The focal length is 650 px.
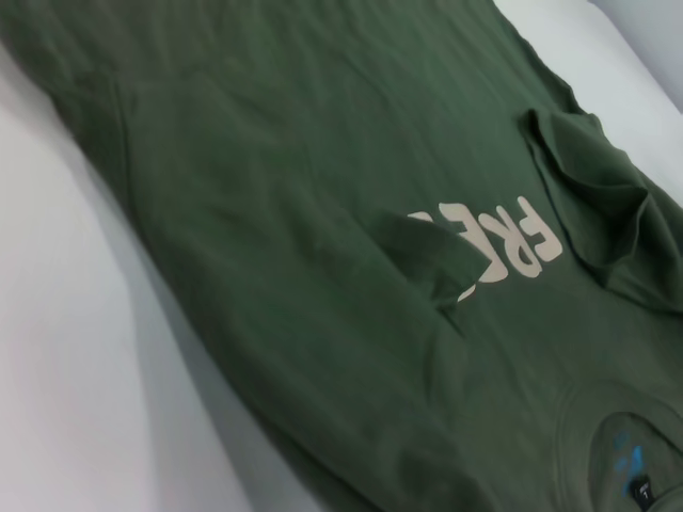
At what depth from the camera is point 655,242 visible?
50.4 cm

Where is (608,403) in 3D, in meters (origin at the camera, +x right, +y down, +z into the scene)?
(0.155, 0.081, 0.371)

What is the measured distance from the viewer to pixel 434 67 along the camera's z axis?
477 millimetres

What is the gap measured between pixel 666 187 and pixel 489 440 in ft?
1.52

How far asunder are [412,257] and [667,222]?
287mm

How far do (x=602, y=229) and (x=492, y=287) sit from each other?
171mm

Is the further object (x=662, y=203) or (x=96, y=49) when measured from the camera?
(x=662, y=203)

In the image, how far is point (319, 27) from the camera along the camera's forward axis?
0.41 m

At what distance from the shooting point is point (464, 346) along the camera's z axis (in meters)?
0.32

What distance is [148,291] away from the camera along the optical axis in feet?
0.77

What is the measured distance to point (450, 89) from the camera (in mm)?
473

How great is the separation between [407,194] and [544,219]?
0.14 meters

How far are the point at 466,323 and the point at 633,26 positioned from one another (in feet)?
2.48

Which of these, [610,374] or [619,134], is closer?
[610,374]

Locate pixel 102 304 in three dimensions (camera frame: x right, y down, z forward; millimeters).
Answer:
(-79, 15, 223)

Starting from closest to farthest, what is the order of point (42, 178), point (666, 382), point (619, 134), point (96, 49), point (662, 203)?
point (42, 178), point (96, 49), point (666, 382), point (662, 203), point (619, 134)

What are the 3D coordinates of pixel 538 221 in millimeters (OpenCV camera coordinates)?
(138, -27, 443)

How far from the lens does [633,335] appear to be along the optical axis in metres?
0.43

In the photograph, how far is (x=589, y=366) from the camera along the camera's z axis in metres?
0.38

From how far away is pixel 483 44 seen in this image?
56.1 centimetres

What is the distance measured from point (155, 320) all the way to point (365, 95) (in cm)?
22.3

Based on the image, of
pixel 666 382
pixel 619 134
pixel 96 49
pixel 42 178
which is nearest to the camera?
pixel 42 178

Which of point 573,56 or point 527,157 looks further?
point 573,56
